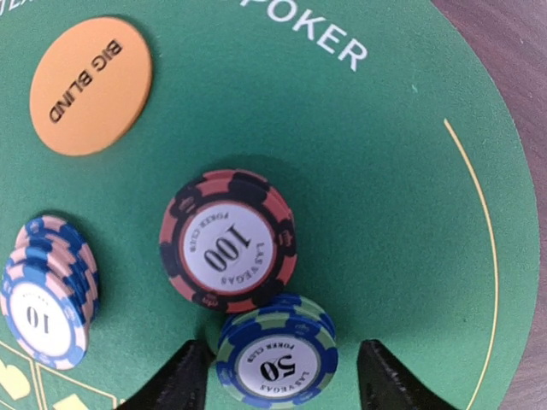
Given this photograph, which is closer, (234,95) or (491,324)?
(234,95)

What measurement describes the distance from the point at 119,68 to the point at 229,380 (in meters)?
0.108

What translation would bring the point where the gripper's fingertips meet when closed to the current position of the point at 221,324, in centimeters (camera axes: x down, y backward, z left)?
(-1.3, -0.1, 2.1)

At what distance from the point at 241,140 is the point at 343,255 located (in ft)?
0.165

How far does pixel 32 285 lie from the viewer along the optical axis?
0.068 meters

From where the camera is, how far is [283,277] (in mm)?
83

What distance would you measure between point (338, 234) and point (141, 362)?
89 millimetres

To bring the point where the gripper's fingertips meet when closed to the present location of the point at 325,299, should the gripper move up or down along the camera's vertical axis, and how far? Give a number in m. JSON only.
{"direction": "up", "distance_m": 0.021}

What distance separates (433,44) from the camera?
0.091 m

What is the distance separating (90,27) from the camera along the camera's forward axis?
74 millimetres

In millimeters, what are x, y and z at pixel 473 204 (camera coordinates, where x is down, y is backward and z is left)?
(1, -100, -80)

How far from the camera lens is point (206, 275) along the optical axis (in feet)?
0.264

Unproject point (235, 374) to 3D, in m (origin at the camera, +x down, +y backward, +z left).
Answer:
(0.055, -0.082, 0.014)

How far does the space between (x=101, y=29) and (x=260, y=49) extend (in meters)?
0.057

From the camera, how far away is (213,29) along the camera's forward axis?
0.271 feet

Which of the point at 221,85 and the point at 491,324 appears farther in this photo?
the point at 491,324

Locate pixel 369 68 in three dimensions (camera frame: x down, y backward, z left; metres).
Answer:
(-0.047, -0.090, -0.032)

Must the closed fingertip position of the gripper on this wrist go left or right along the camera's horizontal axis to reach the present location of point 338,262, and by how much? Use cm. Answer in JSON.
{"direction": "right", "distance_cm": 1.9}

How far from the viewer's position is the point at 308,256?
0.094 m

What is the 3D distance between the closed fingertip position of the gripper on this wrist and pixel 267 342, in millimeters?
17

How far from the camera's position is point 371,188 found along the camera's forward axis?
94 mm

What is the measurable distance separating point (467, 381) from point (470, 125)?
13.1cm

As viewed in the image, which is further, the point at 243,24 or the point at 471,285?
the point at 471,285

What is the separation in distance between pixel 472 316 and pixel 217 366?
0.112 m

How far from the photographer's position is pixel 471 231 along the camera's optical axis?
0.101 metres
